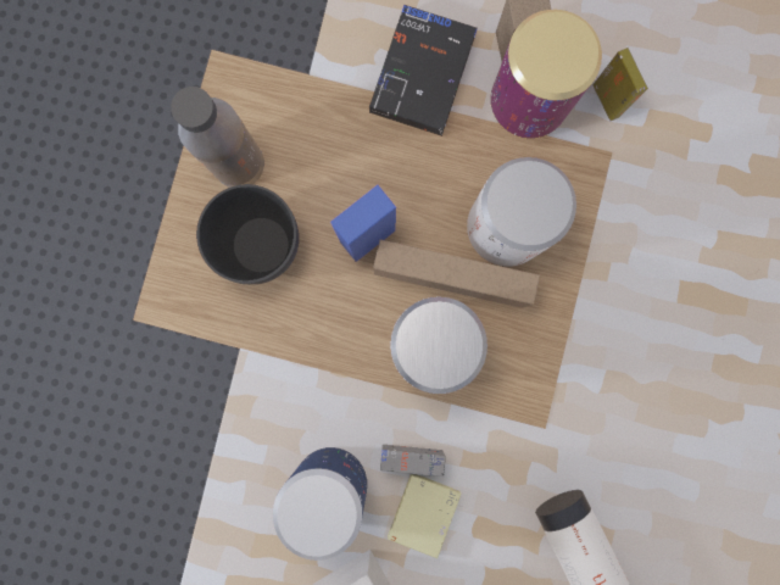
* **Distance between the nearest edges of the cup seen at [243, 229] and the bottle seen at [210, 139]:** 0.6 inches
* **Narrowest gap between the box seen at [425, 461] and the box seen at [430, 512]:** 0.2 inches
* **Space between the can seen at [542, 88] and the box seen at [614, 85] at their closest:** 1.0 inches
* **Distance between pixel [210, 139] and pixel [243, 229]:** 5.3 inches
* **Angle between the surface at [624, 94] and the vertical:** 0°
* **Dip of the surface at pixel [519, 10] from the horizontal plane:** 0°
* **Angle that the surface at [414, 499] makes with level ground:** 0°
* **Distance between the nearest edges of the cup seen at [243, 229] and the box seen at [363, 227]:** 1.3 inches
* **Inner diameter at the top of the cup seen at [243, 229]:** 3.1 inches
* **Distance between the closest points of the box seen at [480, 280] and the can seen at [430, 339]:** 0.6 inches
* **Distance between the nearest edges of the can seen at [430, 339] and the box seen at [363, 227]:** 2.6 inches
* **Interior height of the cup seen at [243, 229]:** 2.6 inches
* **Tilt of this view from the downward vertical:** 5°
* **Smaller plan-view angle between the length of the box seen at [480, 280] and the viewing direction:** 76°
